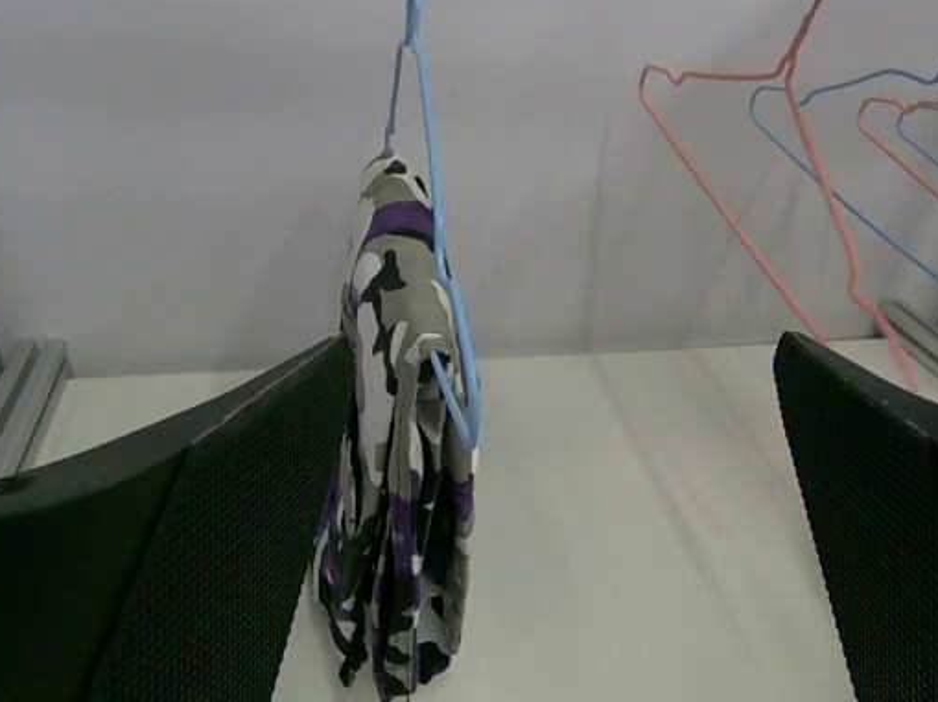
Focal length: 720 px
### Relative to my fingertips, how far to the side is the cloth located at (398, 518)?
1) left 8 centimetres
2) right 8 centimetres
1

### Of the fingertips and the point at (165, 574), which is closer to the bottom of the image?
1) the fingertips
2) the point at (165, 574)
2

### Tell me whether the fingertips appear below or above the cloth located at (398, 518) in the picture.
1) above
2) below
1

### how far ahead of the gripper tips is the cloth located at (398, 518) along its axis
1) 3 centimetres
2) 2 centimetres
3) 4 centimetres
3

